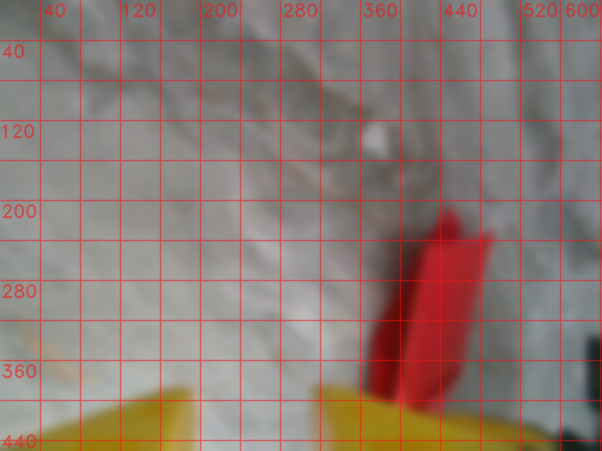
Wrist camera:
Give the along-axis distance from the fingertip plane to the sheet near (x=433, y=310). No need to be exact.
About 14 cm.
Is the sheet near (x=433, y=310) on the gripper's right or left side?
Right.
